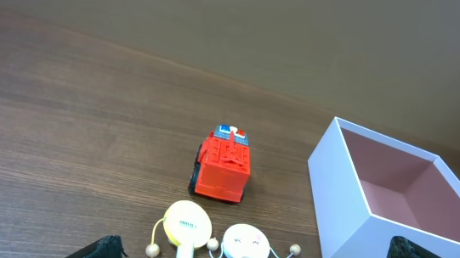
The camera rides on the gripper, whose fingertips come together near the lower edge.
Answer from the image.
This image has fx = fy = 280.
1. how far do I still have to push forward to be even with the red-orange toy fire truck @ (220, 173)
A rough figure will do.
Approximately 17 cm
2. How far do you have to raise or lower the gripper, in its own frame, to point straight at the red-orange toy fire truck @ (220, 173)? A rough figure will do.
Down 7 cm
